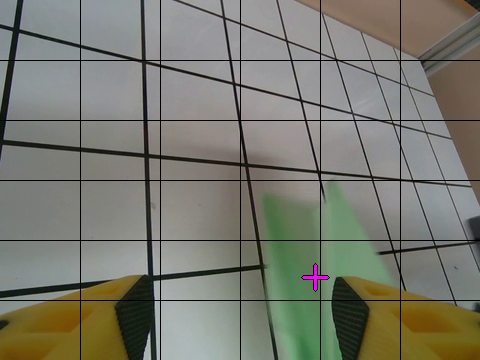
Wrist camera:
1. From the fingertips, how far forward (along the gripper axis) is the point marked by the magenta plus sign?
15.2 cm
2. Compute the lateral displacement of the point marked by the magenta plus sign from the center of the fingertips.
7.4 cm to the right
